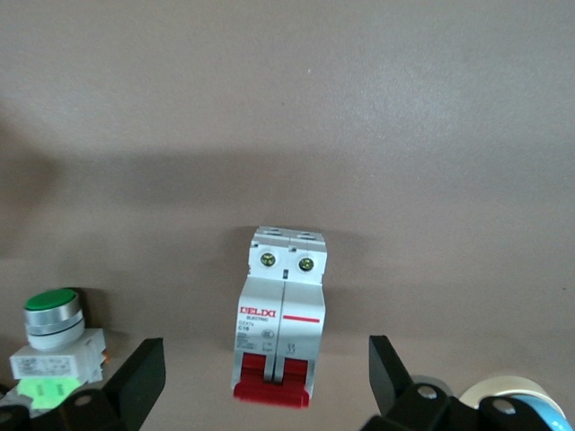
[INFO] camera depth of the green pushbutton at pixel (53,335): 0.194 meters
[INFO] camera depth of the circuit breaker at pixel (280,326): 0.145 meters
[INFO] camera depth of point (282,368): 0.147 meters
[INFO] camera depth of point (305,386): 0.147 meters
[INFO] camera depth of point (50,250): 0.210 meters
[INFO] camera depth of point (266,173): 0.196 meters
